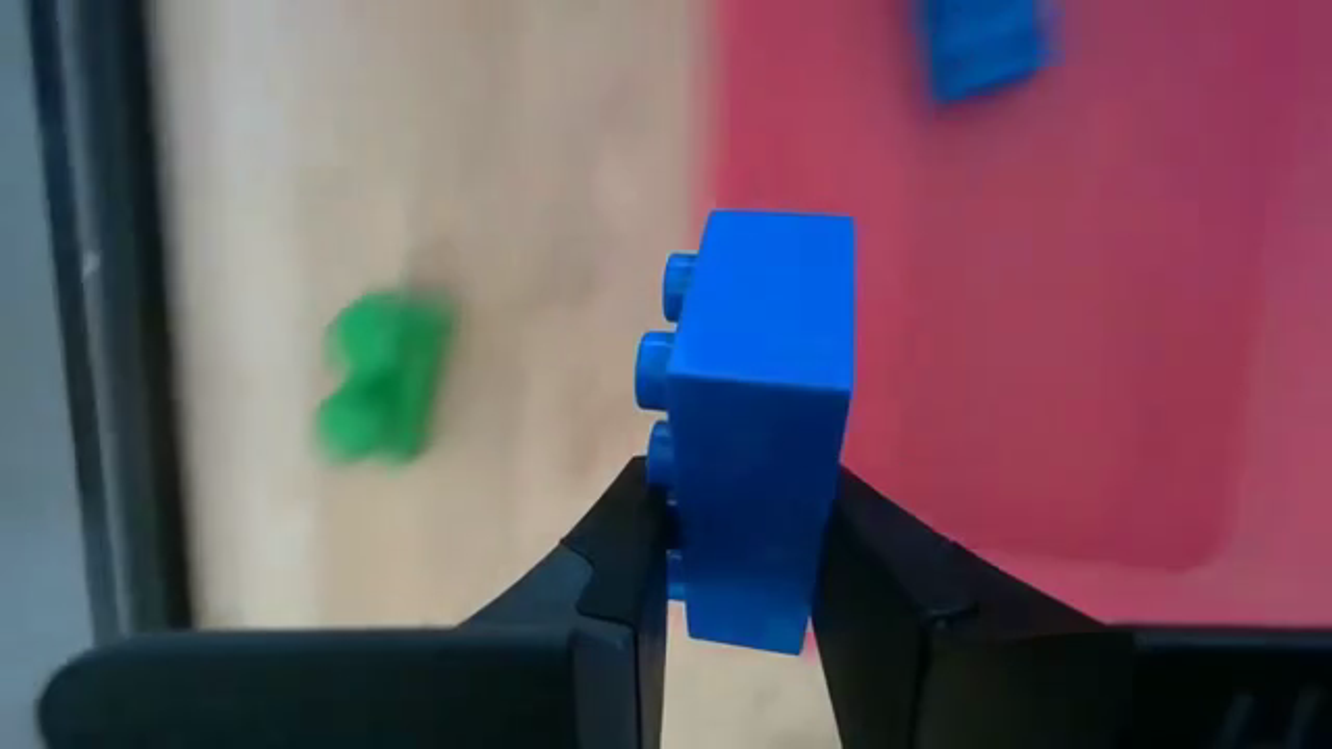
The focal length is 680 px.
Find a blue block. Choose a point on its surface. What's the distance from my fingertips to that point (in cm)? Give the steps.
Where the fingertips would meet: at (733, 499), depth ≈ 11.0 cm
Blue block: at (746, 373), depth ≈ 7.1 cm
Ahead = object depth − fingertip depth = 7.1 − 11.0 = -3.9 cm
Right of the fingertips ≈ -0.2 cm
Down from the fingertips ≈ -2.0 cm
Distance = √(ahead² + right² + down²) = √((-3.9)² + (-0.2)² + (-2.0)²) = 4.4 cm
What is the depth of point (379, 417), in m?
0.246
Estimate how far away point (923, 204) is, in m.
0.229
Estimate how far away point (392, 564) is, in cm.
28.7
